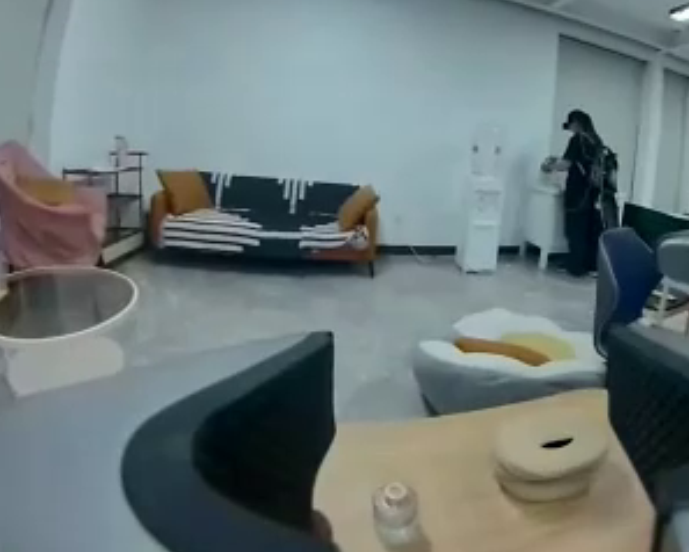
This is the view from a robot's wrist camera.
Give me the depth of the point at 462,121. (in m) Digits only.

2.987

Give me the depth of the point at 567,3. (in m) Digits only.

2.319

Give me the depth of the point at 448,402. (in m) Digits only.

1.190

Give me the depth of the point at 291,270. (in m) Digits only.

2.952

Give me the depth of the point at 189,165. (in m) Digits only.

3.154

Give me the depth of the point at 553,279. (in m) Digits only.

2.803

